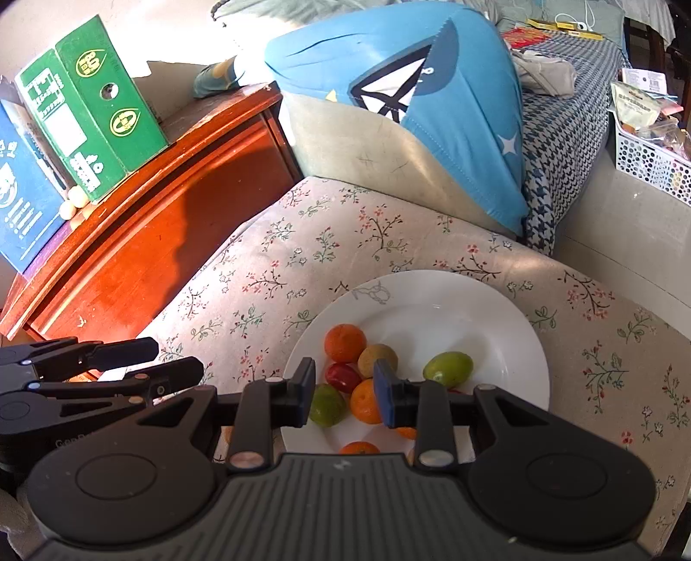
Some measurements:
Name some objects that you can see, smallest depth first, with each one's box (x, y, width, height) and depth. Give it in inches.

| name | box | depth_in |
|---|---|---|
| orange fruit | [339, 441, 41, 14] | 7.4 |
| blue cloth | [265, 2, 263, 233] | 7.8 |
| green fruit | [423, 351, 50, 37] | 7.8 |
| orange fruit | [350, 378, 32, 47] | 8.1 |
| green fruit | [309, 384, 39, 44] | 8.4 |
| brown round fruit | [358, 344, 40, 34] | 8.9 |
| red fruit | [325, 363, 37, 31] | 9.0 |
| orange fruit | [324, 324, 43, 39] | 9.5 |
| white plate | [282, 270, 268, 191] | 10.1 |
| beige cloth | [142, 177, 549, 375] | 12.4 |
| houndstooth fabric | [523, 34, 105, 221] | 14.3 |
| wooden cabinet | [0, 84, 300, 258] | 14.9 |

